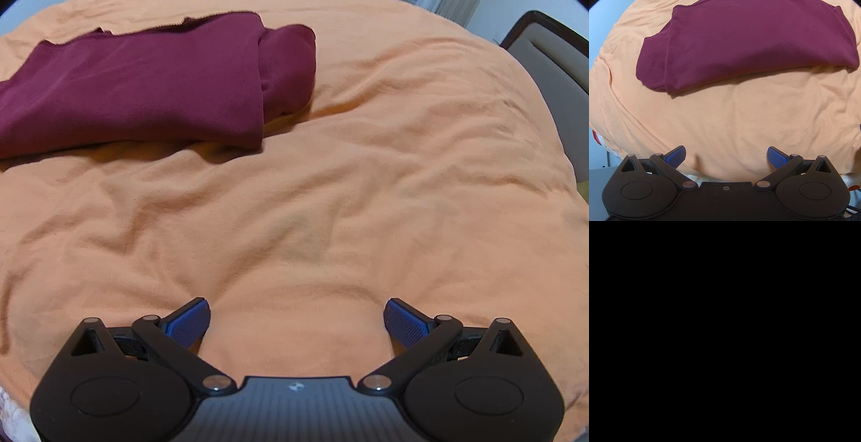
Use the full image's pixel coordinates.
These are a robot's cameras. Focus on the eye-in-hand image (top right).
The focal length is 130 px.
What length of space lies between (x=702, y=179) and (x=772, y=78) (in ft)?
0.622

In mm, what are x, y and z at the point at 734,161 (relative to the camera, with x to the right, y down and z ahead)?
(9, 59, 170)

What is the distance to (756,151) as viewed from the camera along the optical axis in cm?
16.6

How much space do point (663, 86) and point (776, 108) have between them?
0.193 m

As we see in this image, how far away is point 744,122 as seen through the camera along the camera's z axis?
0.582 feet

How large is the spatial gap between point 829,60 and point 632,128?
1.222 feet

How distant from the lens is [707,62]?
180mm

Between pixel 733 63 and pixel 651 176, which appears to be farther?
pixel 733 63

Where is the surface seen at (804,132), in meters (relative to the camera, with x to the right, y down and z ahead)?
(0.105, 0.019, 0.154)

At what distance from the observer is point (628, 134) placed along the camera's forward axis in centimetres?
20.4

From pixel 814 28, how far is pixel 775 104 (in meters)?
0.176

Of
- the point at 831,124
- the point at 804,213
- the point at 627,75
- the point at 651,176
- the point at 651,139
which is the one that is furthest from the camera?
the point at 627,75

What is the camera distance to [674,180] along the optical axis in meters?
0.064

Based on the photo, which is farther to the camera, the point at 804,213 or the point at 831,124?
the point at 831,124

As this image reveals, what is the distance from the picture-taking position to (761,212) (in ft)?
0.140

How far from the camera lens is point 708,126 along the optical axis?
0.183 m

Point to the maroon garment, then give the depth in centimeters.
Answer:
[742, 44], 17.0 centimeters

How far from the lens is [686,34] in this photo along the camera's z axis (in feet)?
0.658
